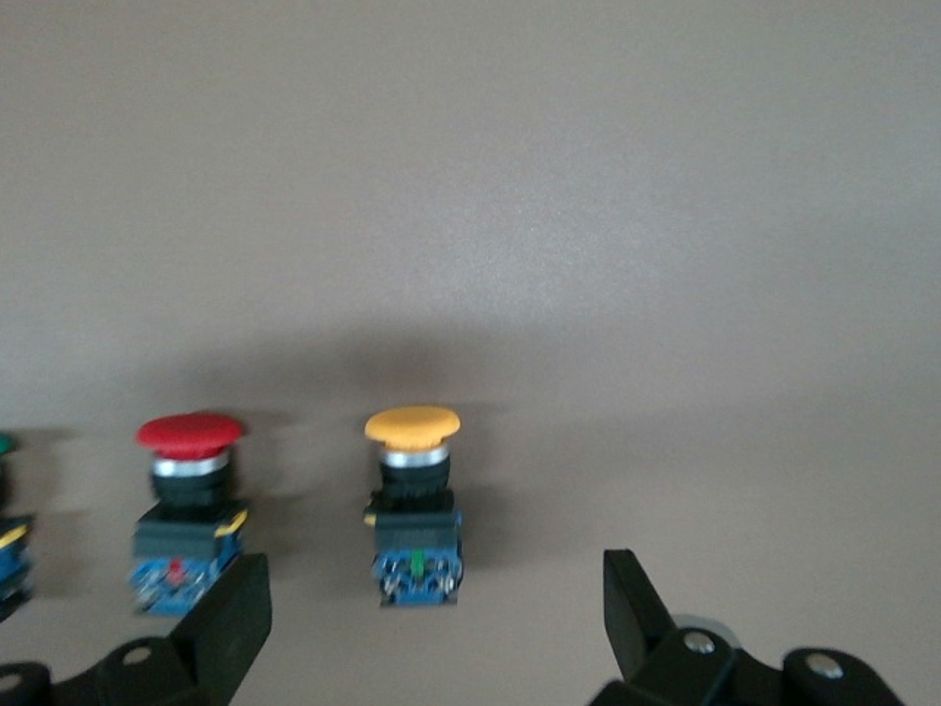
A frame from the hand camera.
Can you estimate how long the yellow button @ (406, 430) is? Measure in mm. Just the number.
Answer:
39
